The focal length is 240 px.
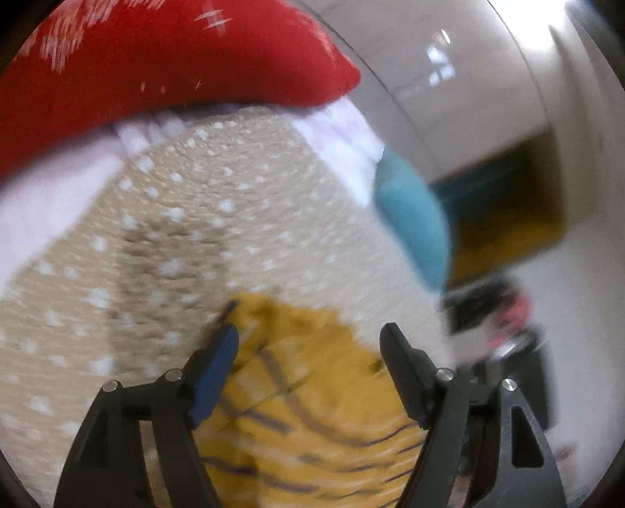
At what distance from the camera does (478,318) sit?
1.815m

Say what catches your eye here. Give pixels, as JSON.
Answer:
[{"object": "red pillow", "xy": [164, 67]}]

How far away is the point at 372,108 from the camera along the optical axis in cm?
158.4

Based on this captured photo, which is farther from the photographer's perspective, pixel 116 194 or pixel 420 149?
pixel 420 149

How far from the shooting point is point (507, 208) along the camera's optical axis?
2373mm

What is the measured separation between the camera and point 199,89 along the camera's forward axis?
0.191 metres

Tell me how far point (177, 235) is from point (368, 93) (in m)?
1.936

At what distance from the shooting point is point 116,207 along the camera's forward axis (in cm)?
14.4

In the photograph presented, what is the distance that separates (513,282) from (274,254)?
2.517 m

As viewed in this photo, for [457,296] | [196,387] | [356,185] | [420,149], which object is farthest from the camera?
[457,296]

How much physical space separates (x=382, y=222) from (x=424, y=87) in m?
1.573

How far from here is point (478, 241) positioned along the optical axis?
2484 mm

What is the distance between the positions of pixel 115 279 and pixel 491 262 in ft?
9.806

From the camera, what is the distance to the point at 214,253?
0.703 ft

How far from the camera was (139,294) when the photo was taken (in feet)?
0.482

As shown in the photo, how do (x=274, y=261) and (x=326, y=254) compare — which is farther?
(x=326, y=254)

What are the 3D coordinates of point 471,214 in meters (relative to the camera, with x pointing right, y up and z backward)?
(2.282, 0.662, -2.787)

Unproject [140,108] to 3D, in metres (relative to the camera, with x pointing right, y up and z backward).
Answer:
(-0.163, 0.148, -0.151)
